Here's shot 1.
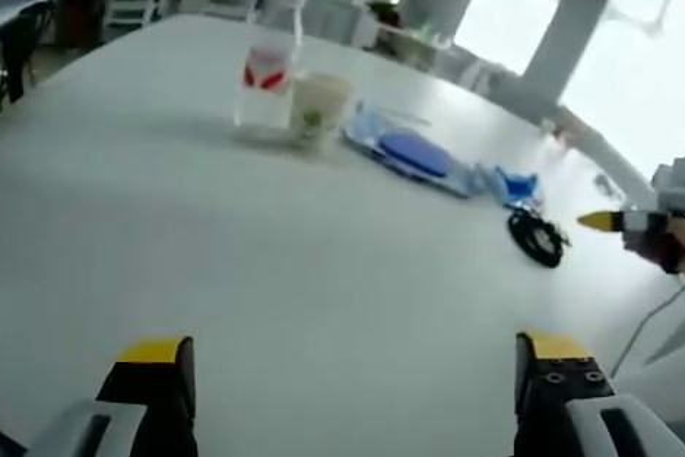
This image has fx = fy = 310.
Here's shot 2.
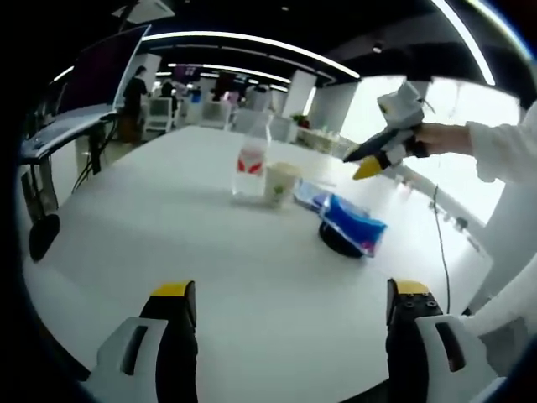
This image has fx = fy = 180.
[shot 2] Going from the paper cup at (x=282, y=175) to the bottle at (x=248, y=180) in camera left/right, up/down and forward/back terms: 6.2cm to the left, 0.8cm down and 0.5cm back.
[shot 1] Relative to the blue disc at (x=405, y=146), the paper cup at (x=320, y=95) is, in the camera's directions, 11.3cm to the left, 3.2cm up and 11.8cm back.
